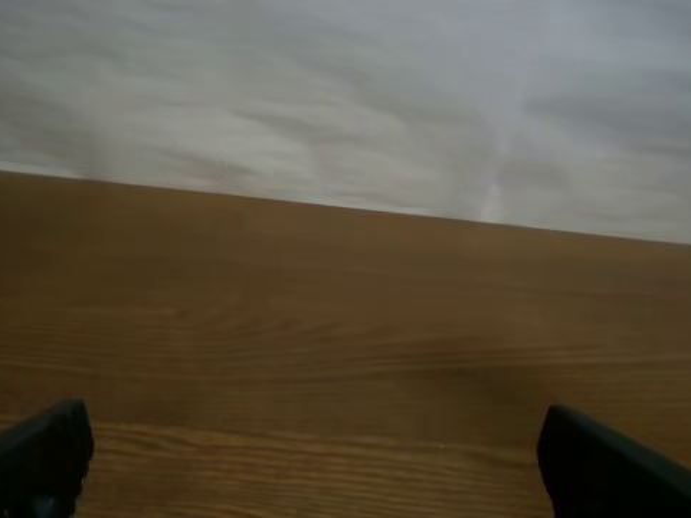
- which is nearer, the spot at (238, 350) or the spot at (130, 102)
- The spot at (238, 350).
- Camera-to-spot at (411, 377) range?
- Roughly 36.8 centimeters.
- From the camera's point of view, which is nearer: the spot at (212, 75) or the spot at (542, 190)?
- The spot at (212, 75).
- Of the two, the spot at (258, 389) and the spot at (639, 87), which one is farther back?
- The spot at (639, 87).
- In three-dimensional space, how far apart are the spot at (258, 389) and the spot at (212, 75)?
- Roughly 38.4 centimeters.
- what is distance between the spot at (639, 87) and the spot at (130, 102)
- Roughly 61.9 centimeters.
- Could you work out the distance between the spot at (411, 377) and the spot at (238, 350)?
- Roughly 13.7 centimeters.
